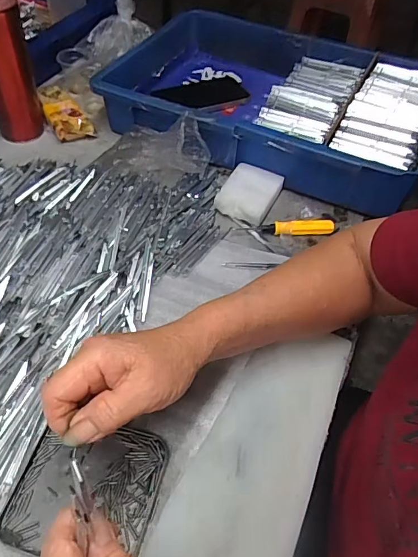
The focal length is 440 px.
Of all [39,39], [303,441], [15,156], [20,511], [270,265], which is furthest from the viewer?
[39,39]

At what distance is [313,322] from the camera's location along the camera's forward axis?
13.96 inches

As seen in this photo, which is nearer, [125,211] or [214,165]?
[125,211]

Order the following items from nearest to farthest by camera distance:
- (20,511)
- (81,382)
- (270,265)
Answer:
(81,382) < (20,511) < (270,265)

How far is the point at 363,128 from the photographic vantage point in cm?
53.6

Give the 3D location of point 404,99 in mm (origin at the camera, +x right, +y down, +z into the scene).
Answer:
(242, -223, 567)

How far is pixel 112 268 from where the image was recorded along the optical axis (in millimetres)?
443

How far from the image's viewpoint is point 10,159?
1.867ft

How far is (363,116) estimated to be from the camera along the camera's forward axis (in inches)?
21.42

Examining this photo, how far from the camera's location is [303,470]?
1.116 ft

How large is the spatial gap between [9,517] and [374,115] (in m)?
0.55

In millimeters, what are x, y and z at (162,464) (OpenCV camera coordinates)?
(-36, 144, 338)

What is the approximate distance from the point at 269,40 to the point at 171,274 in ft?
1.45

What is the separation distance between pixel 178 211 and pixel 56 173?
15.4 cm

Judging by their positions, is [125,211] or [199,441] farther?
[125,211]

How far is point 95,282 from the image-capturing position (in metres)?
0.42

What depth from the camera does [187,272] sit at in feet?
1.53

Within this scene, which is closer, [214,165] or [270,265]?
[270,265]

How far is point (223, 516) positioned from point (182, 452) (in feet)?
0.18

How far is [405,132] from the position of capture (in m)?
0.53

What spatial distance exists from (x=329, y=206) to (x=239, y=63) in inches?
13.14

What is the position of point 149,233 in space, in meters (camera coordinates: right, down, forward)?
(-0.064, -0.048, 0.469)

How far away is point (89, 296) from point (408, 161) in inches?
14.57
